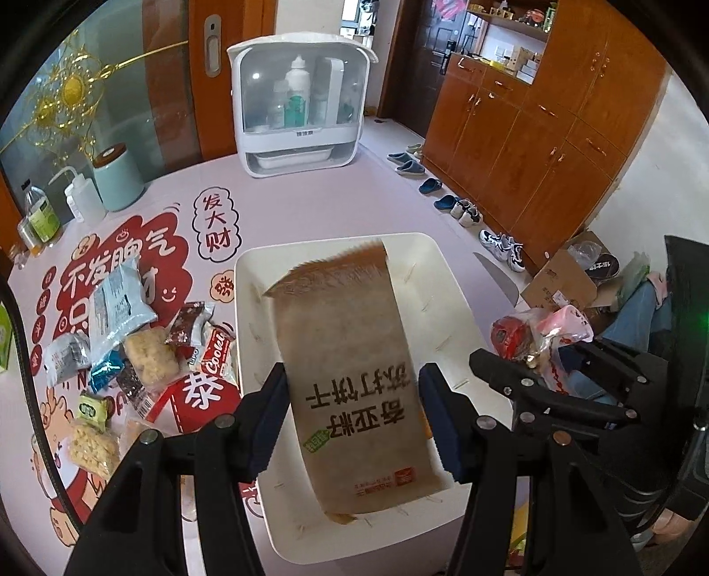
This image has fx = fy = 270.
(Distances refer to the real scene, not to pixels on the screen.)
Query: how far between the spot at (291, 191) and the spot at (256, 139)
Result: Measured point to point, the spot at (291, 191) and the spot at (256, 139) are 12.6 cm apart.
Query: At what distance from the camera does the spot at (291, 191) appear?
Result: As far as I can tell, the spot at (291, 191) is 48.7 cm from the camera.
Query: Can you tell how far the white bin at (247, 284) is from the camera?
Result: Measured from the camera, the white bin at (247, 284) is 30.2 cm away.
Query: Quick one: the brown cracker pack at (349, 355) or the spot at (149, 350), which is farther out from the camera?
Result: Of the spot at (149, 350) and the brown cracker pack at (349, 355), the one with the larger depth is the spot at (149, 350).
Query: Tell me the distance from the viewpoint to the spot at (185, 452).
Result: The camera is separated from the spot at (185, 452) by 6.2 cm.
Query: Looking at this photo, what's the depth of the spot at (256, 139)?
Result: The distance between the lens and the spot at (256, 139) is 41.1 cm.
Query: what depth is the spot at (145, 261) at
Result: The z-distance from the camera to the spot at (145, 261) is 35.9 cm.
